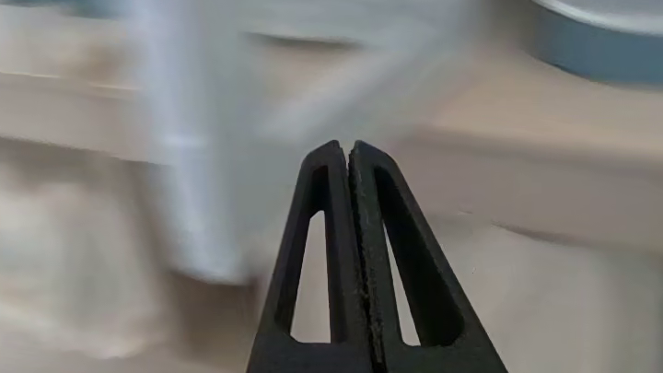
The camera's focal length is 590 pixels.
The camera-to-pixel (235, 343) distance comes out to 98 centimeters.
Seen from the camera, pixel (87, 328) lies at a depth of 103 centimeters.
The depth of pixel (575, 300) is 72 centimeters.
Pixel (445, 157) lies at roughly 56 centimeters from the camera.
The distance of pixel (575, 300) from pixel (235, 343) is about 54 centimeters.
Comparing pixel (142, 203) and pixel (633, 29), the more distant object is pixel (142, 203).
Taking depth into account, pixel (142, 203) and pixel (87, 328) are 37 centimeters apart.
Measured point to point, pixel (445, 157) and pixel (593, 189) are 13 centimeters apart.
